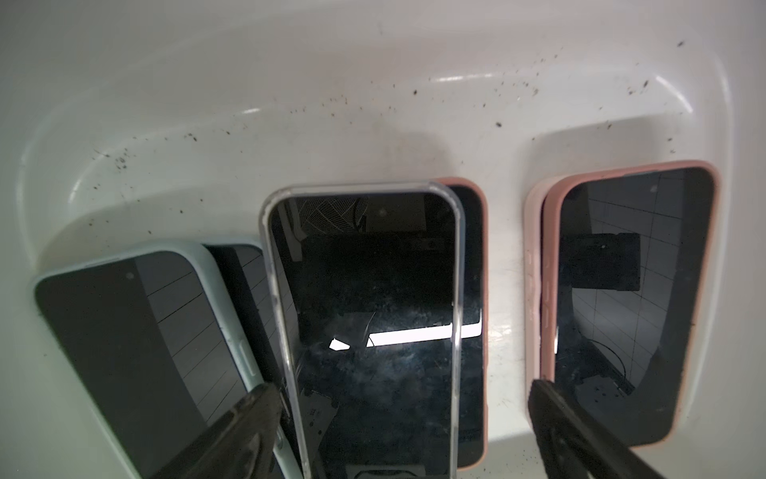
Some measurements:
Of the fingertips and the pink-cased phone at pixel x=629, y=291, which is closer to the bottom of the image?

The fingertips are closer to the bottom edge than the pink-cased phone at pixel x=629, y=291.

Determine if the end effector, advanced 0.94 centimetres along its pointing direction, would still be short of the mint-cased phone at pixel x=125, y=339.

yes

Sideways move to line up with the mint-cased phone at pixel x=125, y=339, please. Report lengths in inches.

About 4.6 inches to the left.

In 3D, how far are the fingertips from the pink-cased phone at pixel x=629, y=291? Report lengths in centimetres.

roughly 12.1 centimetres

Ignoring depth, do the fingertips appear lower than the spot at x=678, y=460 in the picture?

No.

